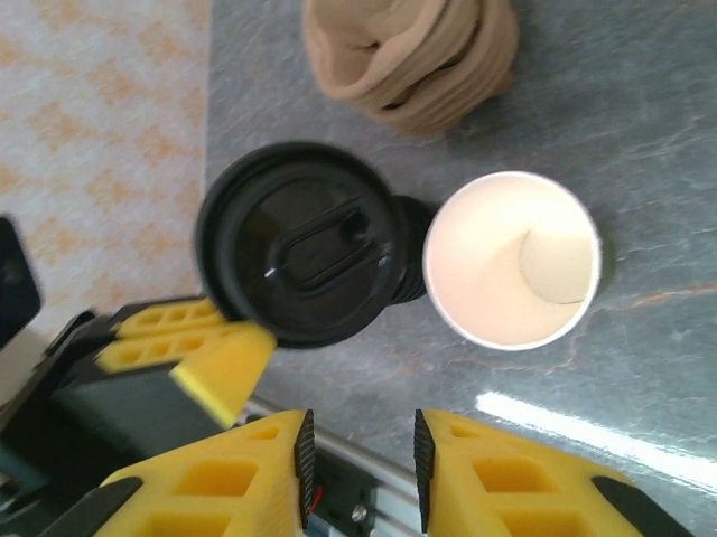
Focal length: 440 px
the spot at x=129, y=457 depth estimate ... 17.1 cm
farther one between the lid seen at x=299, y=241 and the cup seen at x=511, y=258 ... The cup
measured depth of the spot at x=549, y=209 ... 29.9 cm
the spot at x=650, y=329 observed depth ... 26.8 cm
